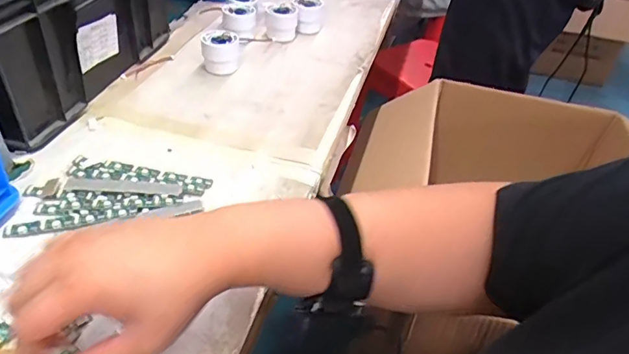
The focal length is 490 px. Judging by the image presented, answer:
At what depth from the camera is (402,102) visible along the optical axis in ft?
3.425

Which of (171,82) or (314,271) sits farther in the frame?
(171,82)

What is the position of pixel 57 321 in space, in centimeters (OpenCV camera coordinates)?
(-15.4, 8.7, 29.3)

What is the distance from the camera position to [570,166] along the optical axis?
1.105 m

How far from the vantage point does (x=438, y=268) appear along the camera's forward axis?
38.7cm

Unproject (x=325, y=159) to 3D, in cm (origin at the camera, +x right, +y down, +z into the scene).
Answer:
(1.4, -2.1, 58.7)

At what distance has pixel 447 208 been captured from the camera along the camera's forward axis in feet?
1.298

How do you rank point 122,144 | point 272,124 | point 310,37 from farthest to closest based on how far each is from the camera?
point 310,37, point 272,124, point 122,144

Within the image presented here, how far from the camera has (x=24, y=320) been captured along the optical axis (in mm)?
293

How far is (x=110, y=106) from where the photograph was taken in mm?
637

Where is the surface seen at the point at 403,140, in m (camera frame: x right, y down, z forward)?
(0.203, -0.084, 1.117)

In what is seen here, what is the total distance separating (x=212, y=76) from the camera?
0.728 metres

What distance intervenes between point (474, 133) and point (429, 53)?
0.513 meters

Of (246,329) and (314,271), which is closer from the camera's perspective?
(314,271)

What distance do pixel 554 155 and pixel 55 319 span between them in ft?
3.415

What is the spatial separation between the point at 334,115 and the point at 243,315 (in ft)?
1.071

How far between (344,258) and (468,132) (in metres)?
0.797

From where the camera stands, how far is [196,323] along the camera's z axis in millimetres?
407

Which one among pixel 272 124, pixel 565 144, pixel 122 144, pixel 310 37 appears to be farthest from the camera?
pixel 565 144

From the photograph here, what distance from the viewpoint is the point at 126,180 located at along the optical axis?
518 millimetres

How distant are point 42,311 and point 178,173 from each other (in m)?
0.265

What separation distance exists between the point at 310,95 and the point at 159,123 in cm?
21.3

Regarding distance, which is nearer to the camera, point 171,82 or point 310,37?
point 171,82
